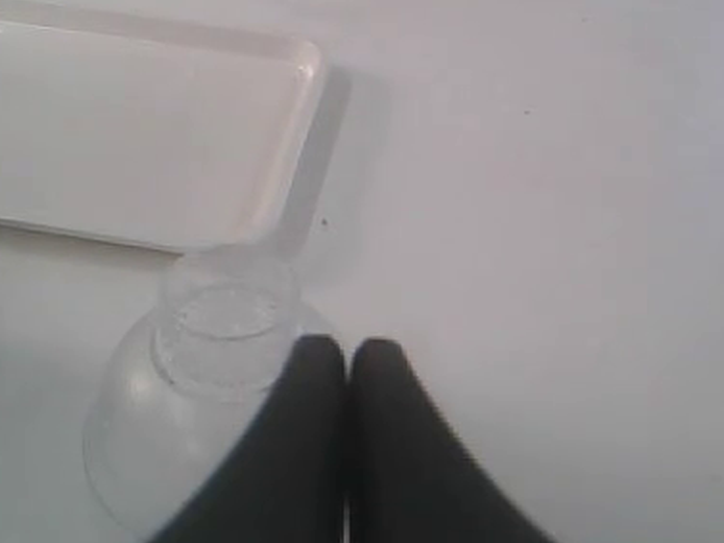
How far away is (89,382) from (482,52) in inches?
11.96

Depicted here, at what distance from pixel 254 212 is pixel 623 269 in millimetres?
157

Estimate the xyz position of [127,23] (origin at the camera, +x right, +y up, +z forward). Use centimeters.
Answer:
(-13.0, 13.7, 51.2)

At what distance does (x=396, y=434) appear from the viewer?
0.306 feet

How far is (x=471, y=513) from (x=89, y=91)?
43.2cm

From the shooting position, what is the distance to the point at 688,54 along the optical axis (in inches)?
21.47

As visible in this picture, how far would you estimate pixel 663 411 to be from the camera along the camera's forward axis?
1.130ft

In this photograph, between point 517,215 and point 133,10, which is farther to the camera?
point 133,10

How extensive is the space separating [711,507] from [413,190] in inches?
7.14

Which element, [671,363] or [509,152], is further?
[509,152]

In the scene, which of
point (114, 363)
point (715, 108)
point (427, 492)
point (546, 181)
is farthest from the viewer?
point (715, 108)

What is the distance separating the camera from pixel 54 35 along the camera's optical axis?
0.51m

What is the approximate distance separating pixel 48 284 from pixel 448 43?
0.907 ft

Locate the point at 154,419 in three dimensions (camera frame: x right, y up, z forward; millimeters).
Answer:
(-61, -43, 282)

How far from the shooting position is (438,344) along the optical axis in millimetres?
360

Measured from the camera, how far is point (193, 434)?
275mm

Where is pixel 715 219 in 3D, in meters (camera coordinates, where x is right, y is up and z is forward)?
(0.158, 0.024, 0.429)

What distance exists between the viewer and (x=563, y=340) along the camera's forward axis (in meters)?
0.37

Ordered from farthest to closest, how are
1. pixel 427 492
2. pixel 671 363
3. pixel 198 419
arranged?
1. pixel 671 363
2. pixel 198 419
3. pixel 427 492

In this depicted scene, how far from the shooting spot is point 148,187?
417 millimetres

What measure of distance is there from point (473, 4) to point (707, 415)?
0.32m

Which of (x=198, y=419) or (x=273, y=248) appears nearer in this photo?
(x=198, y=419)

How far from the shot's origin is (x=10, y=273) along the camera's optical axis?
37.3 cm
